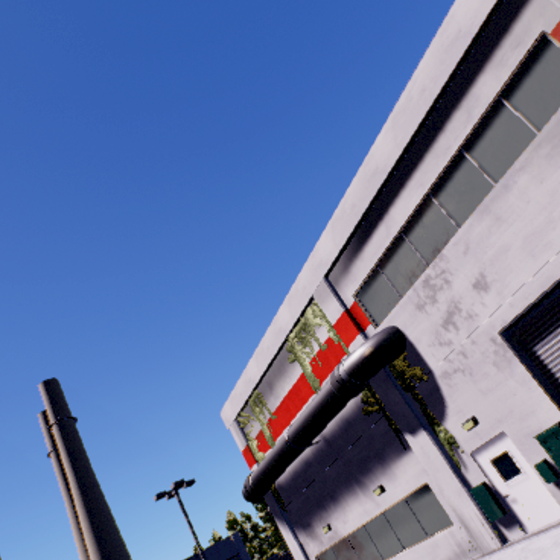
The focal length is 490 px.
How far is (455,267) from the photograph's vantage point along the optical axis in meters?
12.9

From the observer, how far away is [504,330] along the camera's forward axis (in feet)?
39.4

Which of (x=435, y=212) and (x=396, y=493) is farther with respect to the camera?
(x=396, y=493)

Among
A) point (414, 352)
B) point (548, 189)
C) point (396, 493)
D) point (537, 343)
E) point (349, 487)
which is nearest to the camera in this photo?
point (548, 189)

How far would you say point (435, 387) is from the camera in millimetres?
14000

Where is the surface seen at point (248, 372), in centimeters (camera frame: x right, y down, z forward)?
(-137, 437, 2263)

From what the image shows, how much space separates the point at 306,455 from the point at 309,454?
0.90ft

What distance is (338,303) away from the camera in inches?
662

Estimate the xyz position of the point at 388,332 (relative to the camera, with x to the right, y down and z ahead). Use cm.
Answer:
(345, 169, 1490)

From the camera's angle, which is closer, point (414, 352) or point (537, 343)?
point (537, 343)

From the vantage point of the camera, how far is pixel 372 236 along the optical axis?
15385 millimetres

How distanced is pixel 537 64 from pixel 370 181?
5.37 meters

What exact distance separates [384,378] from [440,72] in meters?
8.99

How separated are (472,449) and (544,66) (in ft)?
32.5

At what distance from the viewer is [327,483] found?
755 inches

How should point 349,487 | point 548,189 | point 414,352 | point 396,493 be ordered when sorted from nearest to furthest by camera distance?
point 548,189 < point 414,352 < point 396,493 < point 349,487

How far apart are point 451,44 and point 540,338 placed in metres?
7.54

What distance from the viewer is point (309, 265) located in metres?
17.8

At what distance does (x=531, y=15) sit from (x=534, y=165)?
10.3 ft

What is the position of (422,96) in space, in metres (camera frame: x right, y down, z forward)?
(3.78, -4.76, 12.91)

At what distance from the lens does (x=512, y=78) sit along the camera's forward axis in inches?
441

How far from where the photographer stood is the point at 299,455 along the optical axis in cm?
1945

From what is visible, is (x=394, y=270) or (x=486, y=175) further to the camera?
(x=394, y=270)
